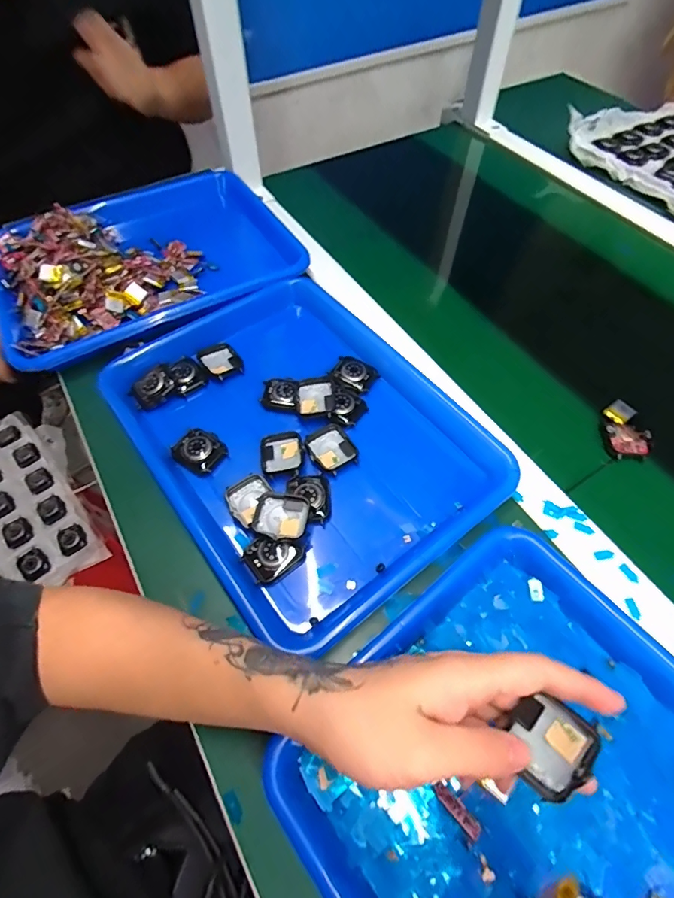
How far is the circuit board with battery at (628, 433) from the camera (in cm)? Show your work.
Edge pixels: (620, 400), (620, 459)
Physical size ~ 5.5 cm
Apparent size = 459 - 400 = 59 px
Focal length ~ 440 px
Depth = focal length * physical size / apparent size = 440 * 5.5 / 59 = 41.0 cm
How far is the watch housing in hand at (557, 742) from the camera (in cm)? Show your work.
Edge pixels: (511, 709), (587, 781)
Physical size ~ 5.3 cm
Apparent size = sqrt((587 - 511)**2 + (781 - 709)**2) = 105 px
Depth = focal length * physical size / apparent size = 440 * 5.3 / 105 = 22.2 cm
